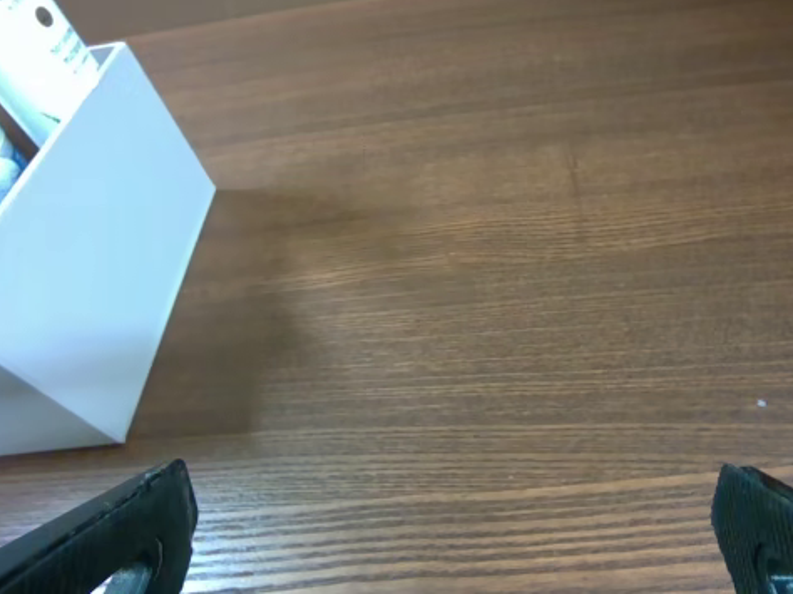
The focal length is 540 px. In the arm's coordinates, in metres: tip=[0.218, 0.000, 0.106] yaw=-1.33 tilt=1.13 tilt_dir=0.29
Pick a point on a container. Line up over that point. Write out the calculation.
Container: at (64, 276)
Where the gripper would land: below the image
Gap right in the image ≈ -0.179 m
Gap up in the image ≈ 0.116 m
Image right, in the arm's axes = (cos(yaw), sin(yaw)) = (cos(-1.33), sin(-1.33)) = (0.238, -0.971)
Image up, in the arm's axes = (-sin(yaw), cos(yaw)) = (0.971, 0.238)
Move = gap right * image right + gap up * image up = -0.179 * (0.238, -0.971) + 0.116 * (0.971, 0.238) = (0.070, 0.201) m
New position = tip + move = (0.218, 0.000) + (0.070, 0.201) = (0.288, 0.201) m
Distance to move = sqrt(0.070^2 + 0.201^2) = 0.213 m
Already lined up (within 0.02 m)? 0.213 >= 0.02, so no
